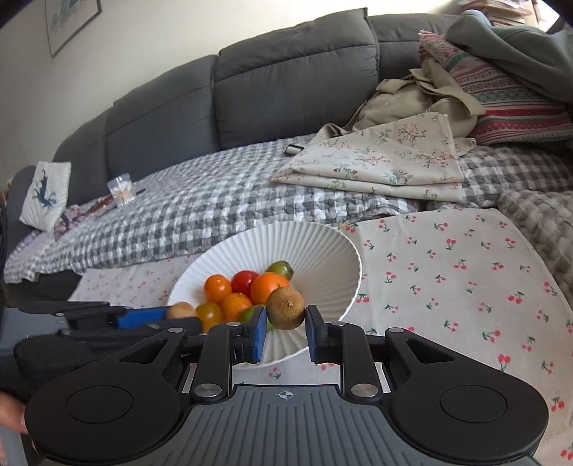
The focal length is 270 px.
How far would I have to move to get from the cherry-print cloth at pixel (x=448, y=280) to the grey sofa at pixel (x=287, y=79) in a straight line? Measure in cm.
They're about 76.8 cm apart.
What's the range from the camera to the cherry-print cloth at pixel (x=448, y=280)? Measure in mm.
The camera is 243 mm from the cherry-print cloth at pixel (x=448, y=280).
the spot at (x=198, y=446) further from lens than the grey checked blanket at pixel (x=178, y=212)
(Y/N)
N.
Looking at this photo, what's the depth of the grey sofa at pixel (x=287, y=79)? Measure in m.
Roughly 0.731 m from the viewpoint.
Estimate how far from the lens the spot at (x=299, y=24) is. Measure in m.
About 0.721 m.
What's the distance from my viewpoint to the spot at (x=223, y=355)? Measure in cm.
Looks like 7.3 cm.
